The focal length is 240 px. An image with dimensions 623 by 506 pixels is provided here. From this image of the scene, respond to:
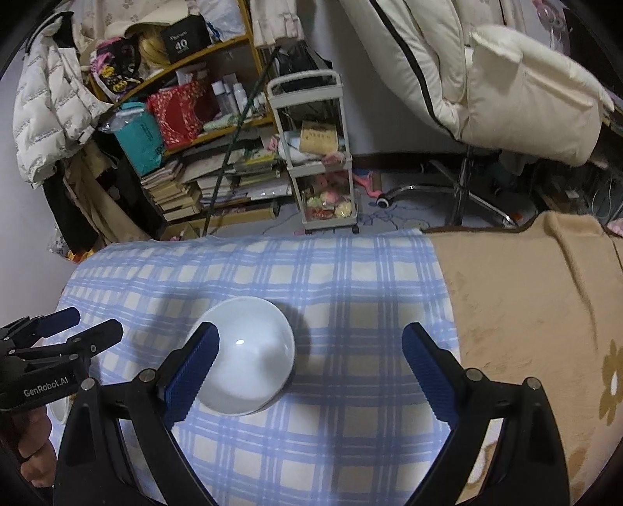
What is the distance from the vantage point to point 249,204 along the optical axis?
1042 millimetres

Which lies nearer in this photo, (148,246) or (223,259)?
(223,259)

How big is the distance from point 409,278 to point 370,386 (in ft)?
0.424

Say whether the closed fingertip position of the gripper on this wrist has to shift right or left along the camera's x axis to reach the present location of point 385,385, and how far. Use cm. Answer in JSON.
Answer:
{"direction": "right", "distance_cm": 6.5}

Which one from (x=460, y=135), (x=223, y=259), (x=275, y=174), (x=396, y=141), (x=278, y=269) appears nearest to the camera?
(x=278, y=269)

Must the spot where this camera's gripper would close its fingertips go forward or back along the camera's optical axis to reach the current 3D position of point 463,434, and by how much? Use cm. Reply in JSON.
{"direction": "back", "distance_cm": 8.9}

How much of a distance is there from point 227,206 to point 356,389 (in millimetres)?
1041

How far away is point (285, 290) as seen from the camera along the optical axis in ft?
0.915

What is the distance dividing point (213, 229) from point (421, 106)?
97.7 centimetres

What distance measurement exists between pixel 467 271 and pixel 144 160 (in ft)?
3.547

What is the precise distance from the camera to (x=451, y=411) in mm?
55

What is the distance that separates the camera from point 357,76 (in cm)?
78.5

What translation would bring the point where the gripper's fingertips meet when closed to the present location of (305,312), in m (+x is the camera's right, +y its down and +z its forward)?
(-0.007, 0.021, 0.124)

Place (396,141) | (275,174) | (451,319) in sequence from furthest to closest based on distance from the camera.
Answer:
(396,141) > (275,174) > (451,319)

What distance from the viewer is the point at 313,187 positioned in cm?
93.0

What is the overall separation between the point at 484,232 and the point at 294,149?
56.7cm

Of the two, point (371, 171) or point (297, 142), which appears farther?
point (371, 171)

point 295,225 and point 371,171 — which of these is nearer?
point 295,225

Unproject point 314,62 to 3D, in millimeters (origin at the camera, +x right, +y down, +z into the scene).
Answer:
(10, -495, 458)

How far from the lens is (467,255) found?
10.44 inches

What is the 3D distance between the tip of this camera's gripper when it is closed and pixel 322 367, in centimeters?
10.2

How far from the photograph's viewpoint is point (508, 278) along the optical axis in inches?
8.91

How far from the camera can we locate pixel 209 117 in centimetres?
79.0

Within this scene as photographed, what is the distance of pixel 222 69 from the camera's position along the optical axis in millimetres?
717

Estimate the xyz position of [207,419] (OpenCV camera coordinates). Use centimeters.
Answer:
(-10.6, 16.6, 19.0)

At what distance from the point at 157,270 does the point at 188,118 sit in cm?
66.9

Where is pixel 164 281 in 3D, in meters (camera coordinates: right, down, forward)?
(-0.228, 0.035, 0.324)
